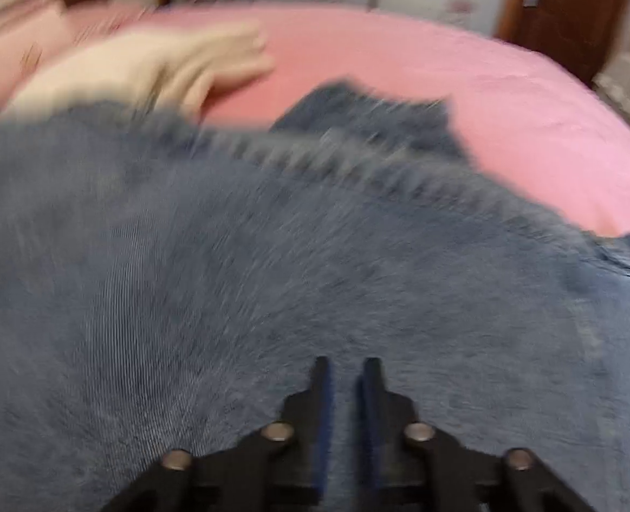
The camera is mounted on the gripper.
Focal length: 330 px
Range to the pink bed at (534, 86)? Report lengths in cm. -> It's 50.2cm away.
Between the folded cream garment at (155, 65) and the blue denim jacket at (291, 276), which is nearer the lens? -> The blue denim jacket is the nearer one.
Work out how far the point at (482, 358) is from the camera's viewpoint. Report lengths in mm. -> The camera is 118mm from the point at (482, 358).
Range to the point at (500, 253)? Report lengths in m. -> 0.155m from the camera.
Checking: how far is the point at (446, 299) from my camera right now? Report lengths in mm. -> Around 135mm.
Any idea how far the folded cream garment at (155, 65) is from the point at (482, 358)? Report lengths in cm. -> Close to 34.3cm.
